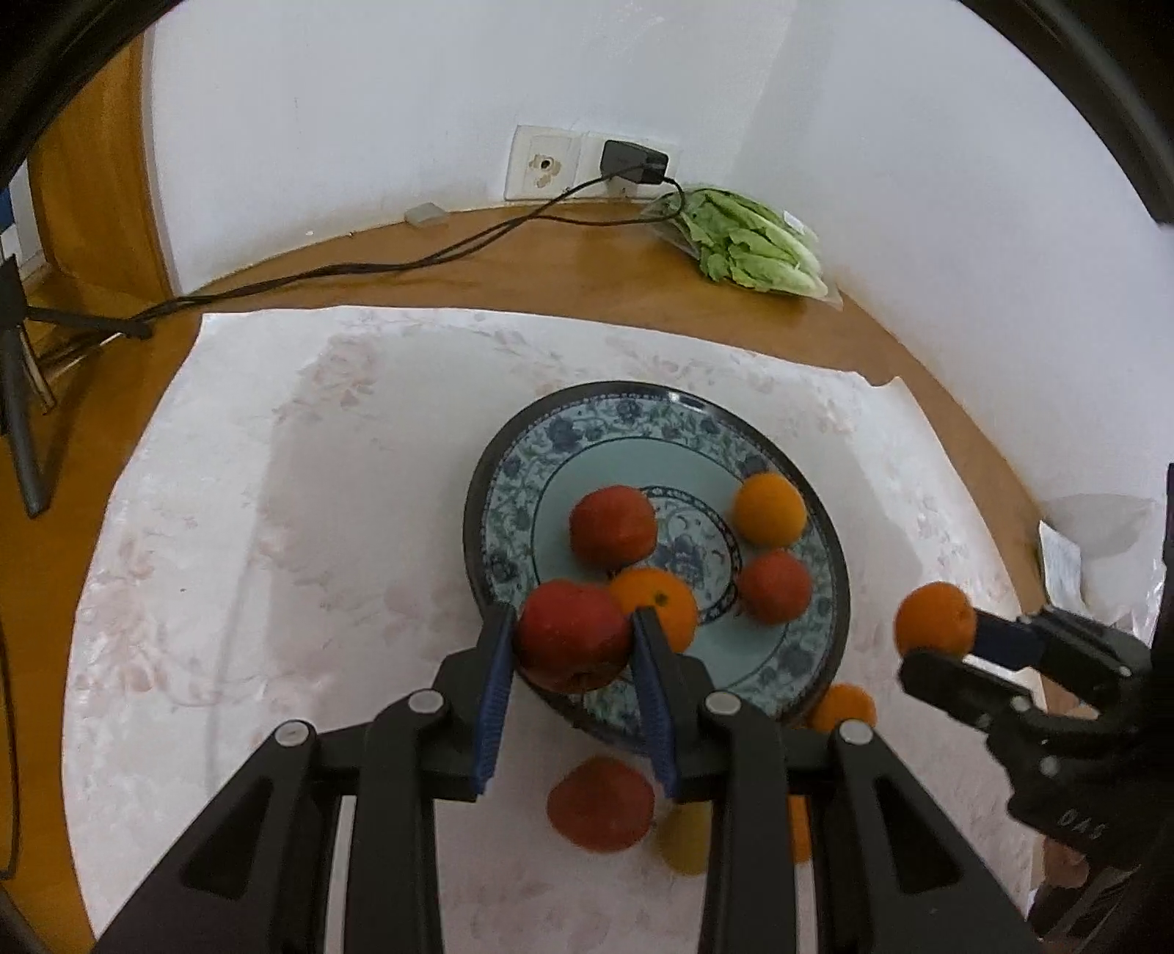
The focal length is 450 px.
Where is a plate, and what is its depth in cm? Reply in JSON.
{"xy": [666, 442], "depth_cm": 22.3}
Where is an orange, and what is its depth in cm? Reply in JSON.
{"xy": [654, 588], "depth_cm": 14.4}
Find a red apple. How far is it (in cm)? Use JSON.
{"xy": [572, 643], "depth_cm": 10.4}
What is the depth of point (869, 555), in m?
0.223
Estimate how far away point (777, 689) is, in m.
0.156
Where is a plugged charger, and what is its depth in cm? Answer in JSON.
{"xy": [637, 164], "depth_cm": 37.7}
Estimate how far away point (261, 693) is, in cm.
12.0
